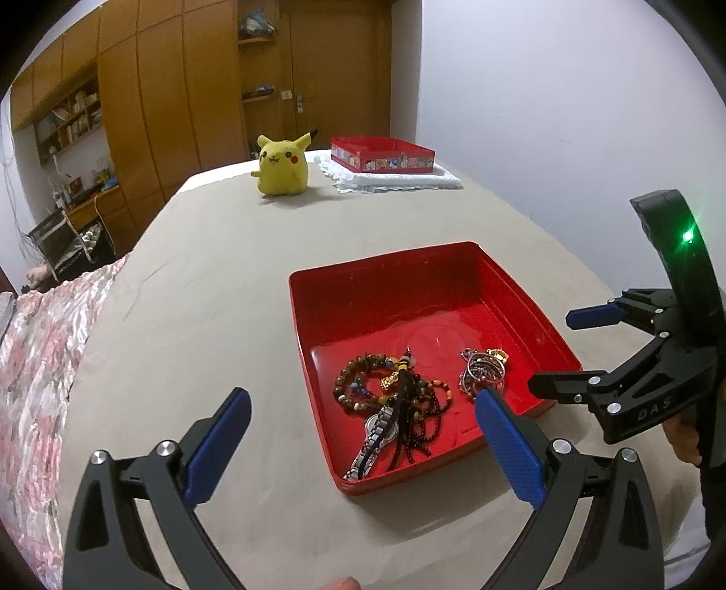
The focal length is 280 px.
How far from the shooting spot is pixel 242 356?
30.1cm

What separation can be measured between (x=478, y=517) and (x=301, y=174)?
696 mm

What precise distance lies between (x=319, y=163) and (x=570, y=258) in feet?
2.521

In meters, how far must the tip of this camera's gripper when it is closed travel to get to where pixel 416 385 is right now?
0.149

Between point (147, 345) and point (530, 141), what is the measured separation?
4.959 ft

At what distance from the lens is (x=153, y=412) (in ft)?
0.780

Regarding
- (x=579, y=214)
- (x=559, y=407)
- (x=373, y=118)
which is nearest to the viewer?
(x=559, y=407)

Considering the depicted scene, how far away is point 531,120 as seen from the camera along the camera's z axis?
887 mm

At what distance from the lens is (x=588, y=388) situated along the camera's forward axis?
106mm

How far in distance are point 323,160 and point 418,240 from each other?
52.1 centimetres

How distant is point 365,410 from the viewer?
25.6cm

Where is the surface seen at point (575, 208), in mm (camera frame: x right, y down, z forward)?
(885, -419, 860)

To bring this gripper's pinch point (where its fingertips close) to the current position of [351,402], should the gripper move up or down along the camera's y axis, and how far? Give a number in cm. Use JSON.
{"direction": "down", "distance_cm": 5.5}

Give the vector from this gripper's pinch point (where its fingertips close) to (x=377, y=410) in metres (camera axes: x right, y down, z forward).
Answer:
(0.014, 0.063, 0.125)

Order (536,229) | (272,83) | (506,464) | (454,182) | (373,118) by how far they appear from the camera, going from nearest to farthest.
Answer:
(506,464) → (536,229) → (454,182) → (272,83) → (373,118)

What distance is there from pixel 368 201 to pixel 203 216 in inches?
15.85

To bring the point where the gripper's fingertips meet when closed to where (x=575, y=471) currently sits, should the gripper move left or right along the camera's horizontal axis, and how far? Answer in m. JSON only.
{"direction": "right", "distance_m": 0.061}

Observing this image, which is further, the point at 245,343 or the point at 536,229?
the point at 536,229

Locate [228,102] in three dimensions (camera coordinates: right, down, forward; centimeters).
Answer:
(-91.7, -139.6, 133.8)

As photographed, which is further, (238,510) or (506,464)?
(238,510)

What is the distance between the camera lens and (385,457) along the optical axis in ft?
0.740

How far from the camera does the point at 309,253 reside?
17.50 inches

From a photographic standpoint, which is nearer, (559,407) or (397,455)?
(397,455)

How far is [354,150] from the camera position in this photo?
64.7cm

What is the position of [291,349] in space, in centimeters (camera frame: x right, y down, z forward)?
(-8.2, 4.6, 30.9)

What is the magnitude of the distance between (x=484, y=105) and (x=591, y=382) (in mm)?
1635

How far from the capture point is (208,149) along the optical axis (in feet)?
4.999
